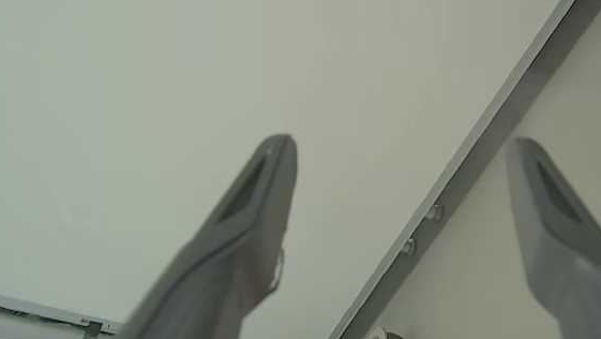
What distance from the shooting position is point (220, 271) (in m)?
0.084

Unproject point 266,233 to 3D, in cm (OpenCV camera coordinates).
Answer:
(-0.5, 1.1, 9.3)

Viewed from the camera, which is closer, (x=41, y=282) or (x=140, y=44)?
(x=140, y=44)

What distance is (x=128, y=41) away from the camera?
2.319 ft

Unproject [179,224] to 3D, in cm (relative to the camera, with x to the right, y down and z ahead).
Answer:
(-18.5, 8.4, 87.5)

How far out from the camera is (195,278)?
0.083 metres

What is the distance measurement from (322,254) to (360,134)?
0.242m

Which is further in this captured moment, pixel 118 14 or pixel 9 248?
pixel 9 248

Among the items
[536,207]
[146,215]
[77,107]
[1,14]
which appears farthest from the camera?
[146,215]

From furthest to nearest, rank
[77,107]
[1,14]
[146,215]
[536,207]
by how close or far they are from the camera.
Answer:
1. [146,215]
2. [77,107]
3. [1,14]
4. [536,207]

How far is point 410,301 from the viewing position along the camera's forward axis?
960mm

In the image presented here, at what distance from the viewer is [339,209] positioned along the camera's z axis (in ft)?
2.870

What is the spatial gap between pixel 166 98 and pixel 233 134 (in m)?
0.105

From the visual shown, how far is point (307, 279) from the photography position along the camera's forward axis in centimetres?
95.9

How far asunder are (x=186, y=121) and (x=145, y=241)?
0.230 m

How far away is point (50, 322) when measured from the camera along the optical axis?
972mm

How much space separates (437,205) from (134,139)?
0.513 metres

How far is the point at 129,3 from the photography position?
68.0cm

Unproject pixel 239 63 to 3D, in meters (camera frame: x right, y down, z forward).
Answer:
(-0.082, -0.145, 0.729)

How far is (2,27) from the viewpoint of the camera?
27.13 inches

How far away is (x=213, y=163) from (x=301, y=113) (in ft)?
0.505

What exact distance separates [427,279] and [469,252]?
0.381 ft

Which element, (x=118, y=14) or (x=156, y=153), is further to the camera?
(x=156, y=153)
